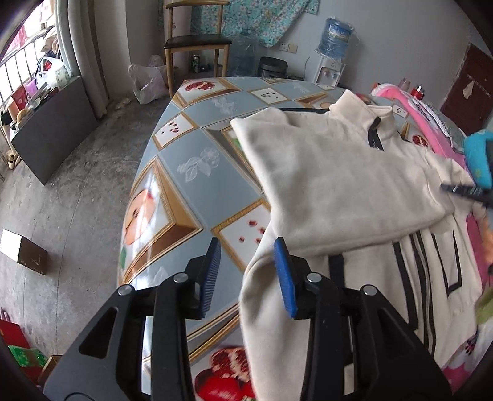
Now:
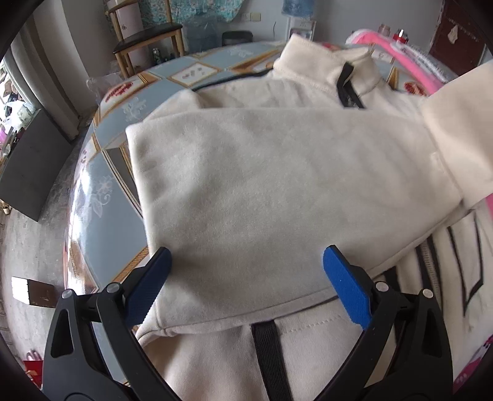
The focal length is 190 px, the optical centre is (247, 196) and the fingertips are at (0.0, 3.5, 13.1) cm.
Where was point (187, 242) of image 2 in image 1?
[295, 198]
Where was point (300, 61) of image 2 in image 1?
[348, 109]
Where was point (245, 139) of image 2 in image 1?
[318, 151]
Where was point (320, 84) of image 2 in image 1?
[358, 128]
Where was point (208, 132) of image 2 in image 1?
[297, 142]
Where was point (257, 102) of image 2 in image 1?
[321, 130]
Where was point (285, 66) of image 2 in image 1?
[338, 111]
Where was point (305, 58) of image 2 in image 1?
[352, 108]
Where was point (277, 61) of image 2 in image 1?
[331, 105]
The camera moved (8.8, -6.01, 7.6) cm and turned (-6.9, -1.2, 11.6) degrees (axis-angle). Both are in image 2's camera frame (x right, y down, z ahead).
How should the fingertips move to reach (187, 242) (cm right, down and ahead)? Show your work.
In image 1: (295, 198)
Lens distortion: small
With the camera's turn undone = (295, 198) rotated by (6.9, 1.2, -11.6) degrees = (297, 165)
Parallax in x = 297 − 187 = 110 px
Pixels from centre = 297 − 247 = 50 px
Depth = (focal length × move right − pixels from centre × move ahead) ÷ parallax = (190 × 8.8 − 50 × 7.6) ÷ 110 = (1672 − 380) ÷ 110 = 1292 ÷ 110 = 11.7 cm
Right of the camera ≈ -3.9 cm
Down from the camera ≈ 3.0 cm
Offset = (right, down, depth) − fingertips = (-3.9, 3.0, 11.7) − (0.0, 3.5, 13.1) = (-3.9, -0.5, -1.4) cm
Is that point where the fingertips would close? maybe
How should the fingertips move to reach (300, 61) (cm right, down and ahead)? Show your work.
In image 1: (348, 109)
Lens distortion: too large to triangulate
Depth ≈ 18.7 cm
Right of the camera ≈ 6.6 cm
Down from the camera ≈ -16.9 cm
Offset = (right, down, depth) − fingertips = (6.6, -16.9, 18.7) − (0.0, 3.5, 13.1) = (6.6, -20.4, 5.6) cm
Is that point where the fingertips would close? no
